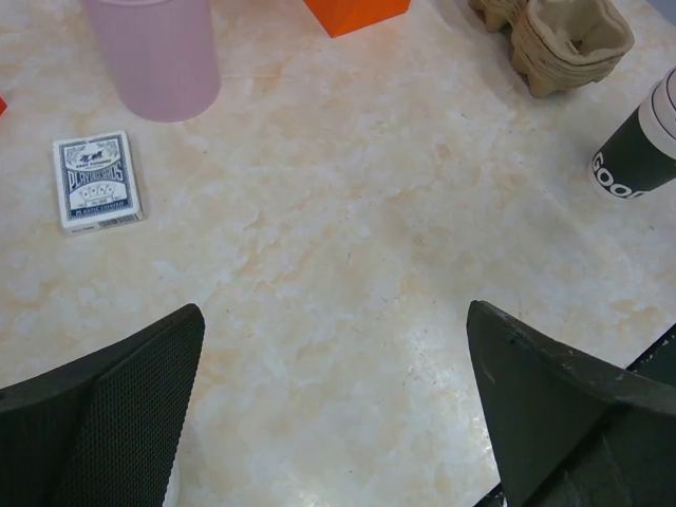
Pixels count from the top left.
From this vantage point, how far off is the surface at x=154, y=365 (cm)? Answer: About 10.7 cm.
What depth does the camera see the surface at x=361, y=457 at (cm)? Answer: About 36.8 cm.
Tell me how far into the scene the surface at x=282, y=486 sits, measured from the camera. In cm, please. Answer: About 35.2 cm.
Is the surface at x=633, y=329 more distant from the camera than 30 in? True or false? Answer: False.
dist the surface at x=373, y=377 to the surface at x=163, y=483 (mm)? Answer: About 294 mm.
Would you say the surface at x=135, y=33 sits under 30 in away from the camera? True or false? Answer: True.
